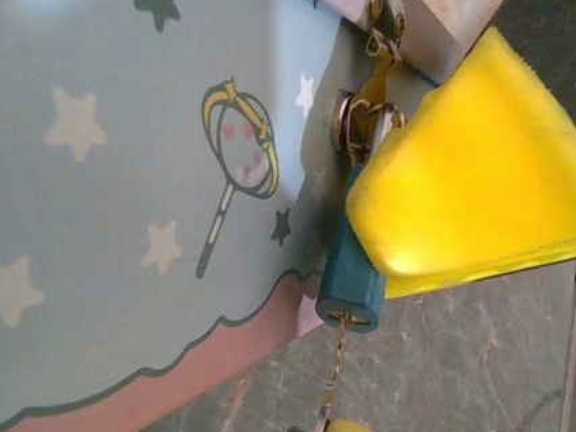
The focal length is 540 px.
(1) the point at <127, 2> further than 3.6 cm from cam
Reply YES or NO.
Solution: YES
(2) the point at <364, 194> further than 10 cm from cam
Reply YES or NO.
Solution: NO
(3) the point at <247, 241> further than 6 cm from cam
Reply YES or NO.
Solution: YES
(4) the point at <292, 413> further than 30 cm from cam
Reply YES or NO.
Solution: NO
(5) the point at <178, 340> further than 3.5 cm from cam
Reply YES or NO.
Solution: YES
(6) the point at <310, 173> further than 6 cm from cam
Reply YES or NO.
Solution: YES
